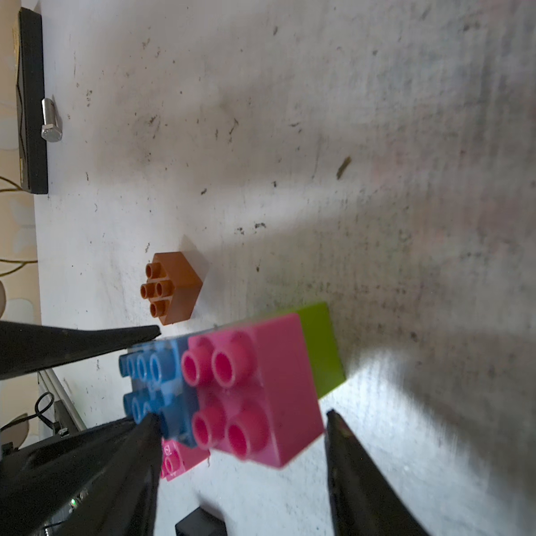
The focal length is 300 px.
So how far away from us is the orange brick at (x=172, y=287) in this picture? Answer in a sentence.
Answer:
I'd say 17.6 centimetres.
Can you estimate how wide the orange brick at (x=172, y=287) actually is? Tell me briefly.
Answer:
Approximately 3.4 centimetres.
Which one's nearer, the pink brick at (x=264, y=386) or the dark blue lego brick at (x=160, y=393)? Answer in a sentence.
Answer:
The pink brick is closer.
